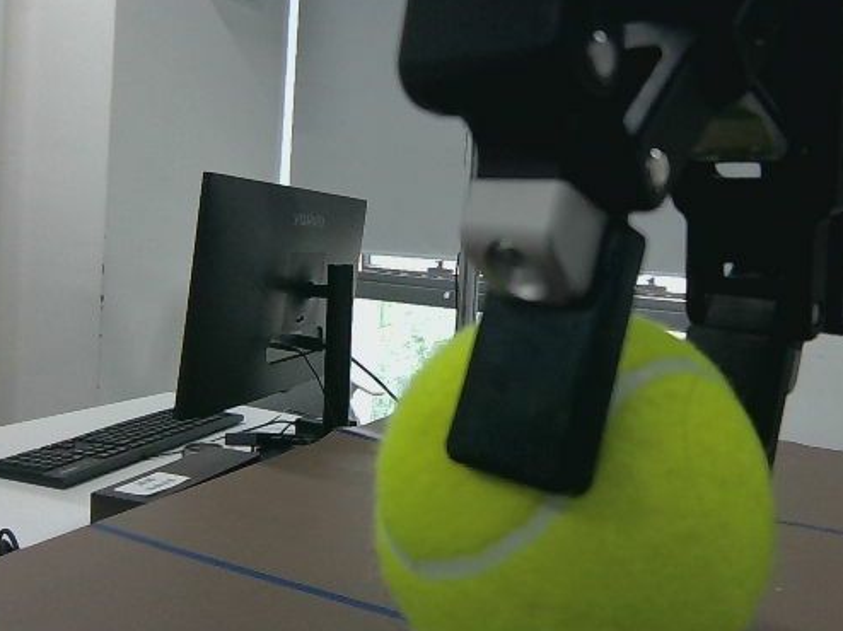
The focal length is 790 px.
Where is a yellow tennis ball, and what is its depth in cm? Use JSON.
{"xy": [623, 585], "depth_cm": 11.1}
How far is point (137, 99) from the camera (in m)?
2.164
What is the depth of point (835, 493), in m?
1.004
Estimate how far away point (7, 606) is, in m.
0.572
